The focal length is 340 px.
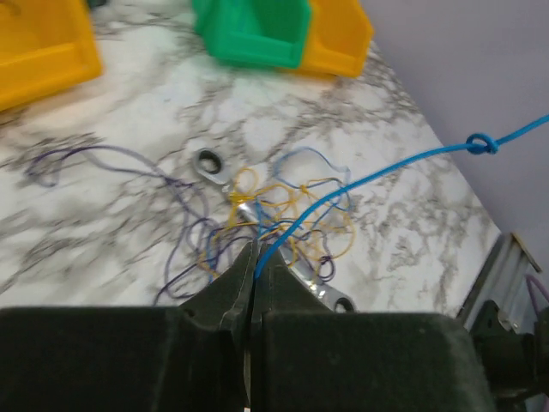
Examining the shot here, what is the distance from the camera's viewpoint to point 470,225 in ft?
1.878

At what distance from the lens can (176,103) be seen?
0.338 m

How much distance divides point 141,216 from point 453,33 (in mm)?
600

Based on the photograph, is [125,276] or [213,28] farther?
[213,28]

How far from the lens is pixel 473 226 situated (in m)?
0.577

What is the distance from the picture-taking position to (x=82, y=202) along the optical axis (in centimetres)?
25.5

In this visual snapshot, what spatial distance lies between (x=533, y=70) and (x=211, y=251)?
578 mm

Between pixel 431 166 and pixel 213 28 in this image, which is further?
pixel 431 166

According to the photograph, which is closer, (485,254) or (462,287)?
(462,287)

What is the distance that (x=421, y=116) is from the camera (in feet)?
2.073

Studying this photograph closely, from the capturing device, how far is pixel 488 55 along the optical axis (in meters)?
0.555

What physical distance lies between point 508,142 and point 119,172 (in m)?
0.624

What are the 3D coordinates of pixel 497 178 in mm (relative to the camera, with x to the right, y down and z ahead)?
(410, -58, 616)

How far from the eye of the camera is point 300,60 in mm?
420

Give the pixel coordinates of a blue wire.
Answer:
(383,172)

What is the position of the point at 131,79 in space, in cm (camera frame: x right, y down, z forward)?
(-13.9, -12.5, 32.0)

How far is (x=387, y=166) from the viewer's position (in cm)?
50.2

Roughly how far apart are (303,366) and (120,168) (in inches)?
11.37
